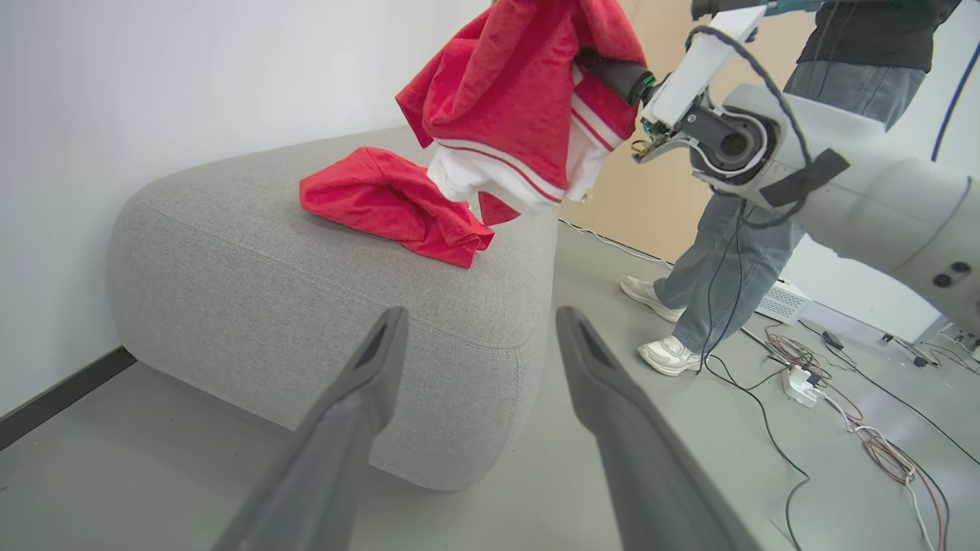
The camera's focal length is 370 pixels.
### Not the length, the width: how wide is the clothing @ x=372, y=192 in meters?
0.088

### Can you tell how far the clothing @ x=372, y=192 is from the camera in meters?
0.404

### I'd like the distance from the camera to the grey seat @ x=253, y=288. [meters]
0.387

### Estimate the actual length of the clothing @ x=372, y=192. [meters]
0.206

